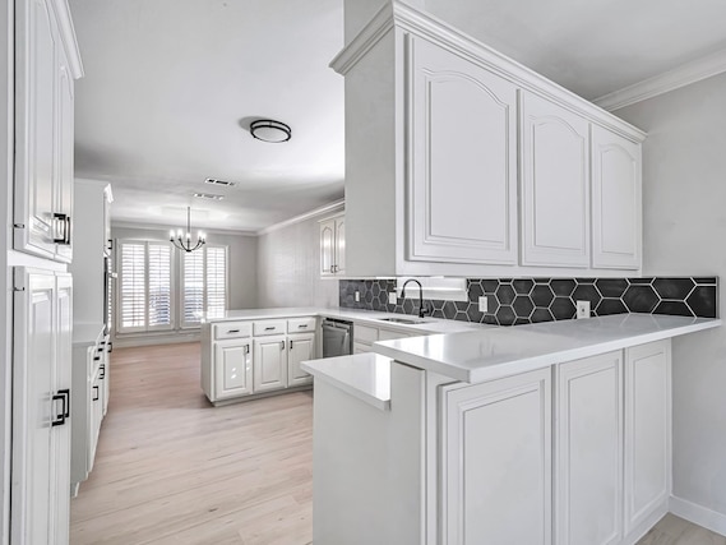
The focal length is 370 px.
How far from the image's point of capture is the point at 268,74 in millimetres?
2014

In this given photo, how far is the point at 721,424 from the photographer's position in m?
1.86

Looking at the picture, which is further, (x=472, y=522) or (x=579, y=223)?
(x=579, y=223)

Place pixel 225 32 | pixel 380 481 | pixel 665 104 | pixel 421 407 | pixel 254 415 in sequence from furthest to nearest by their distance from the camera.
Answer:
pixel 254 415, pixel 665 104, pixel 225 32, pixel 380 481, pixel 421 407

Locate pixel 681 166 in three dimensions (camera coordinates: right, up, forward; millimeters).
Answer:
(1773, 588, 1995)

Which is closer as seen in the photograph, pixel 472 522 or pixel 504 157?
pixel 472 522

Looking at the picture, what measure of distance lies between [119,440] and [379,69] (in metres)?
3.26

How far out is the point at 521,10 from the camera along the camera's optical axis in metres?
1.50

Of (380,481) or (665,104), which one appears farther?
(665,104)

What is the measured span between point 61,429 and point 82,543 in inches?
38.5

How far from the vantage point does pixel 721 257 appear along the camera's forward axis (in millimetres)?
1852

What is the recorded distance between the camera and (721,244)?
1.85 metres

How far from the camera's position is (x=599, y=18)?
5.06 feet

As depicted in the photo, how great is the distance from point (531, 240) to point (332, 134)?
6.20 feet

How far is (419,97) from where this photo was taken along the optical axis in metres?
1.16

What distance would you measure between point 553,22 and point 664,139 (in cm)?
107

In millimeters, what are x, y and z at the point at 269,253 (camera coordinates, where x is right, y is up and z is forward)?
(-1885, 389, 7573)

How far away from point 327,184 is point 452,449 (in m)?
3.59

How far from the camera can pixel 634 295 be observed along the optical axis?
2.14 metres

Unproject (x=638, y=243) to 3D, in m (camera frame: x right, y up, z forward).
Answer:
(1.62, 0.17, 2.11)

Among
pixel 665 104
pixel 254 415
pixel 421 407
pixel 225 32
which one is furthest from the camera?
pixel 254 415

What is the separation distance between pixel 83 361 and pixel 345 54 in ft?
7.29

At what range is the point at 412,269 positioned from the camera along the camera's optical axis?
1.16m
